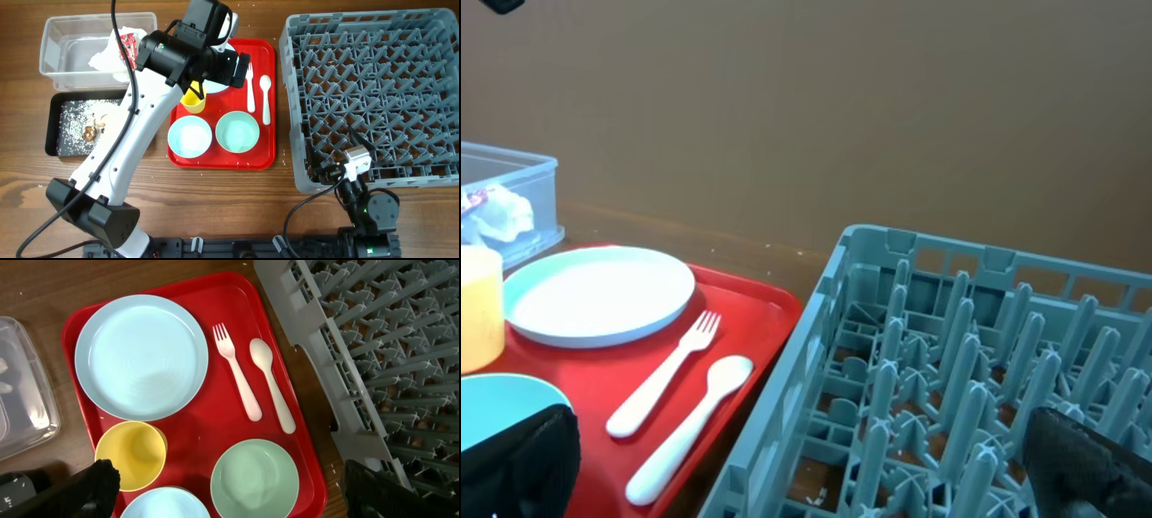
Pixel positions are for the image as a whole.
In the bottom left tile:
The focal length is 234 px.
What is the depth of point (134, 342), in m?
0.348
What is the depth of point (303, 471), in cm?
35.8
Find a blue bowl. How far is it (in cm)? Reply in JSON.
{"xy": [165, 504], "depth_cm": 32.9}
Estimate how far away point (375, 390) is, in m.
0.364
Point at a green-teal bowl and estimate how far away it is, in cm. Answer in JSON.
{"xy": [255, 478], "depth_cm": 34.7}
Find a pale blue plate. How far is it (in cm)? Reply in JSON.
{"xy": [141, 357], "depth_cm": 34.7}
